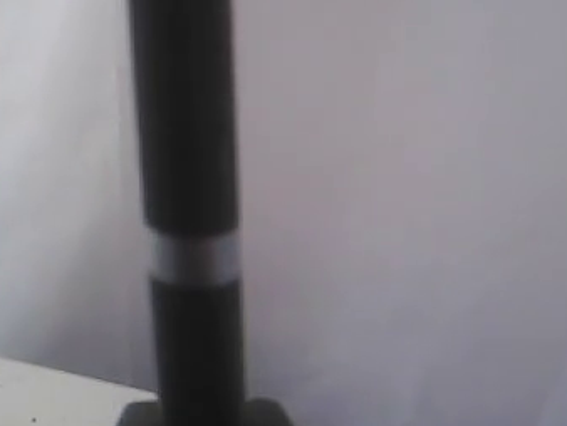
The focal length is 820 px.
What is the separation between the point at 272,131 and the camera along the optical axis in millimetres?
375

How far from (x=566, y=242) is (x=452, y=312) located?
66 mm

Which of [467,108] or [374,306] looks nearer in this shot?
[467,108]

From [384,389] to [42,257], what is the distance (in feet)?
0.666

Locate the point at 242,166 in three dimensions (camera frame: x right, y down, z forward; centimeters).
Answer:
(-1.9, -2.2, 38.8)

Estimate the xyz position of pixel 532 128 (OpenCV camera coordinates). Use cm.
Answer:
(10.3, -3.5, 36.4)

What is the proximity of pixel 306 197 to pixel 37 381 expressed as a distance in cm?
15.1

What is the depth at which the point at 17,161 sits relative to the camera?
15.93 inches

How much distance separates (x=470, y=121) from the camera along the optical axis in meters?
0.365

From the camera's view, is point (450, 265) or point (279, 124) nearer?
point (279, 124)

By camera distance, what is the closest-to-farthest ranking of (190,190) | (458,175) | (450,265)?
1. (190,190)
2. (458,175)
3. (450,265)

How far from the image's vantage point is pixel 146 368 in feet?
1.533

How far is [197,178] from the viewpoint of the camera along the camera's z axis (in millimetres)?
84

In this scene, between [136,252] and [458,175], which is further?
[136,252]

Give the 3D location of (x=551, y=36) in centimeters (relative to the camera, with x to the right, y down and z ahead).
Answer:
(10.2, -6.8, 33.9)

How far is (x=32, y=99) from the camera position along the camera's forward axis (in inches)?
15.08

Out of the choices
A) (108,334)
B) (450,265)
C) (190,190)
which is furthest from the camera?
(108,334)

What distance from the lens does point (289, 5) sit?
341mm

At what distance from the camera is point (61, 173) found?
0.402m

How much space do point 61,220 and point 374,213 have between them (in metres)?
0.159

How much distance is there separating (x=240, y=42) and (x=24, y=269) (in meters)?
0.186

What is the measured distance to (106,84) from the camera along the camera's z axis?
371 mm

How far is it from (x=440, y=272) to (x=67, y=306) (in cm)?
20.0
